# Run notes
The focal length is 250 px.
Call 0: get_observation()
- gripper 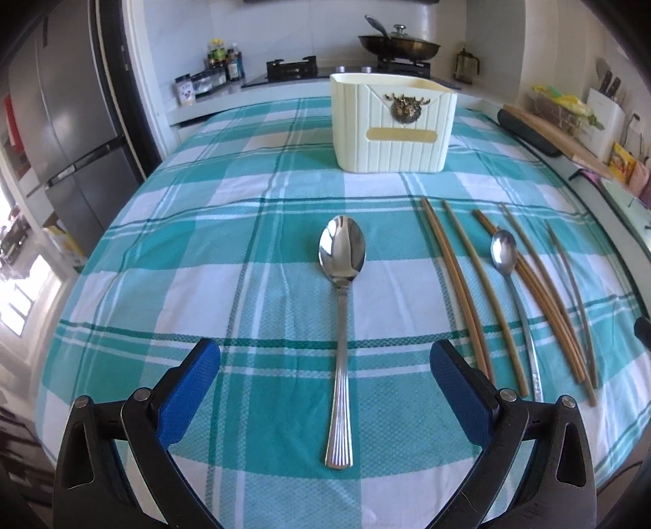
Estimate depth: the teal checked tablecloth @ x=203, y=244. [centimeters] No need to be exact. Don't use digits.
Twenty-five centimetres.
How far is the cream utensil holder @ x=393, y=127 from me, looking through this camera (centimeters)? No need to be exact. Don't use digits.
Twenty-seven centimetres.
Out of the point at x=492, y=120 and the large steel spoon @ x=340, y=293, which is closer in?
The large steel spoon @ x=340, y=293.
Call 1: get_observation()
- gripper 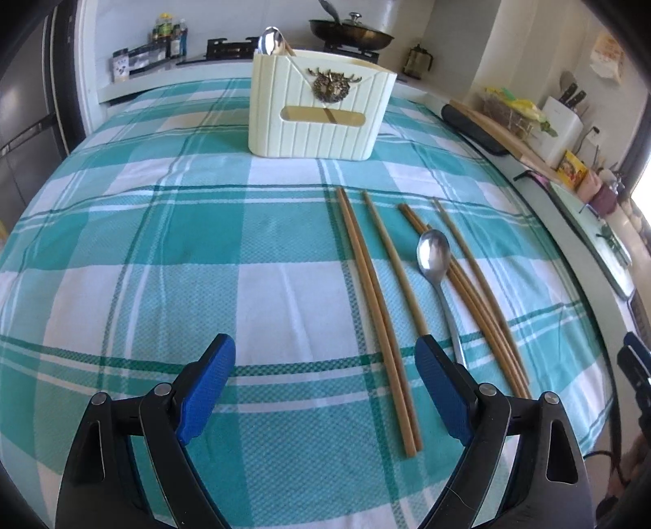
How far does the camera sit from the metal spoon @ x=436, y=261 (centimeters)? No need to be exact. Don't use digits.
Twenty centimetres.
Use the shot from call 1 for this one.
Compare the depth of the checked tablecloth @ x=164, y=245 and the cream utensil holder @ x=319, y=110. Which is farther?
The cream utensil holder.
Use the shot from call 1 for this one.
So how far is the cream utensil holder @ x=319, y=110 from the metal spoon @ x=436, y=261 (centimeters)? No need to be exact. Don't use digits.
Twenty centimetres.
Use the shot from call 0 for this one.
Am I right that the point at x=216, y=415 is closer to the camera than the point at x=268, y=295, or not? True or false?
True.
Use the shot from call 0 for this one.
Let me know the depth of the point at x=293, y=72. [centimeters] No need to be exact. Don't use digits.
Seventy-two centimetres.
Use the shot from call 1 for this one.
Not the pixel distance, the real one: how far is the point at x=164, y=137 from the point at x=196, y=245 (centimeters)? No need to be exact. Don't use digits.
Twenty-four centimetres.
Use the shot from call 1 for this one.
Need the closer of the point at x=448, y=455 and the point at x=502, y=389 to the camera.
The point at x=448, y=455.
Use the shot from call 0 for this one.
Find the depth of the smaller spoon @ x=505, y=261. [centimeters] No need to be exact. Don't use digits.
Twenty centimetres.
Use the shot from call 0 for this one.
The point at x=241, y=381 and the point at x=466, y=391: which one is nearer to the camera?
The point at x=466, y=391.
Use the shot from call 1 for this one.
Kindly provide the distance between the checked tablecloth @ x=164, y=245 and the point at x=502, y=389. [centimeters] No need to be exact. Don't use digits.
Thirty centimetres.
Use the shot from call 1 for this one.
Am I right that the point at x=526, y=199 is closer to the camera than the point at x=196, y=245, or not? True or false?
False.
